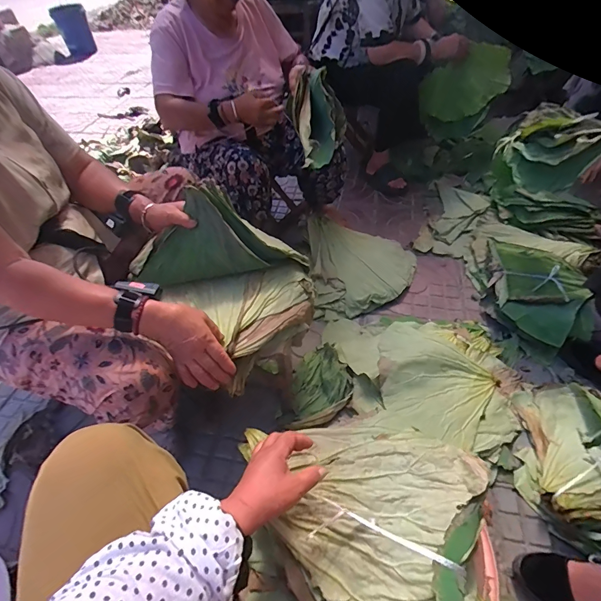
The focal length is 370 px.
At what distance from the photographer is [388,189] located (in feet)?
5.496

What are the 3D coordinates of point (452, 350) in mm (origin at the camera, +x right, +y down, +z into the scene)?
(399, 131, 971)

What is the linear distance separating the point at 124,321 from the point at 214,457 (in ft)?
1.602

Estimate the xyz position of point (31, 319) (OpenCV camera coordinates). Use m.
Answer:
(-0.463, 0.033, 0.638)

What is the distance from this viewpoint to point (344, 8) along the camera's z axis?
149.9cm

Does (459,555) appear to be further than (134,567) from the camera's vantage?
Yes

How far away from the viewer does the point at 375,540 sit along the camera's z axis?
0.538 meters

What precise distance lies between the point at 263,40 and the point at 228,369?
1.161 m

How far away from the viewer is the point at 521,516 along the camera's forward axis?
0.769m

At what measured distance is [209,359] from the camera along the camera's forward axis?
59.9cm

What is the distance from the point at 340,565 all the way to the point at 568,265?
3.655ft

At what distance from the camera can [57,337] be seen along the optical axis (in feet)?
2.023

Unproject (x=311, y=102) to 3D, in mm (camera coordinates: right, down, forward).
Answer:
(31, -566, 1060)

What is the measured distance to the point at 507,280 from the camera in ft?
3.654

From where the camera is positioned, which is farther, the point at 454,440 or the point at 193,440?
the point at 193,440

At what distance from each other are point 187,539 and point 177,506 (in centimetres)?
4.4

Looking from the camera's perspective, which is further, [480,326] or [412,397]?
[480,326]

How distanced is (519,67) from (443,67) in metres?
0.868

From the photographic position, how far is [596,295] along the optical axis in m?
1.005

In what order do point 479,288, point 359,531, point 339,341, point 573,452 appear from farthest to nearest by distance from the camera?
1. point 479,288
2. point 339,341
3. point 573,452
4. point 359,531

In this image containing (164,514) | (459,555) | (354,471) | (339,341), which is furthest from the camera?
(339,341)

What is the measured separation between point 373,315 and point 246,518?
2.741 ft

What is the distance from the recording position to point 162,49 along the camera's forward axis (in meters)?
1.112
